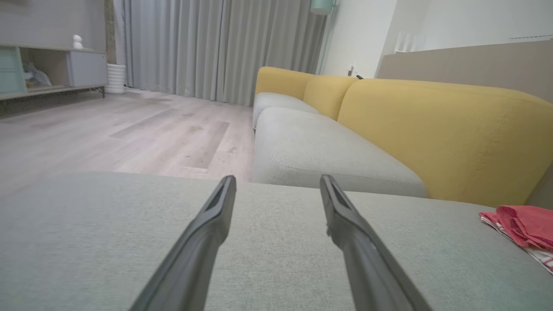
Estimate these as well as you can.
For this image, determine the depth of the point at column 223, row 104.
Around 328.0 centimeters.
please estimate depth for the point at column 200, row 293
Maybe 6.1 centimeters.
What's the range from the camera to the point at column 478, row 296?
Its depth is about 22.2 centimeters.
